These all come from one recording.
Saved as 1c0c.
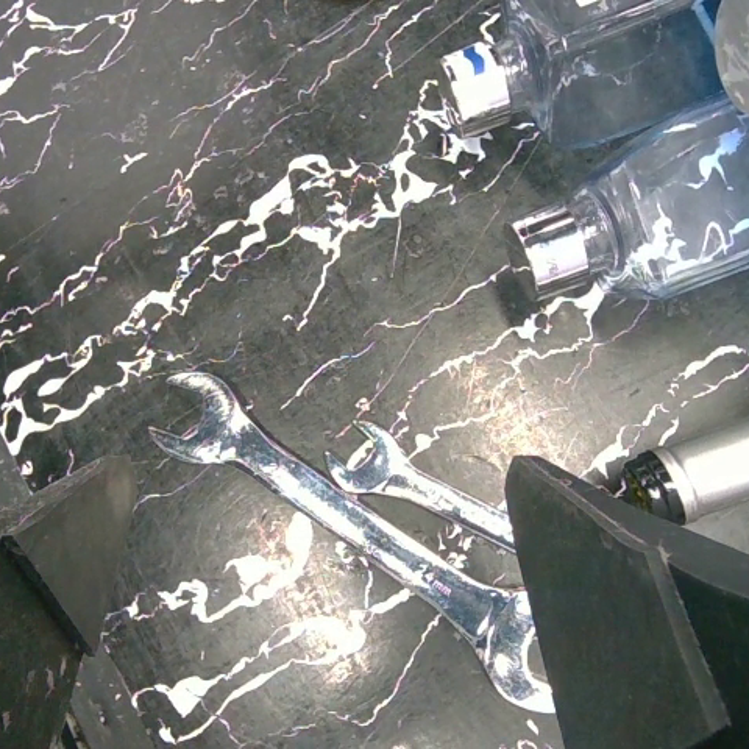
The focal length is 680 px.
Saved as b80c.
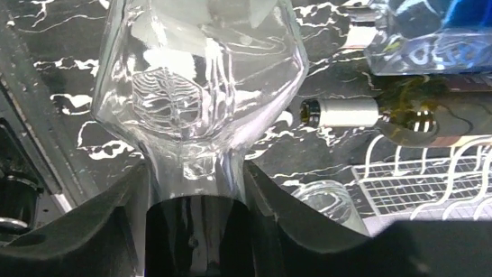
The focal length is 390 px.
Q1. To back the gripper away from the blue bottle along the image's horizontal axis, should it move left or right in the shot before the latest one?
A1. Left

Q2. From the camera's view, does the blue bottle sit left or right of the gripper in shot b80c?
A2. Right

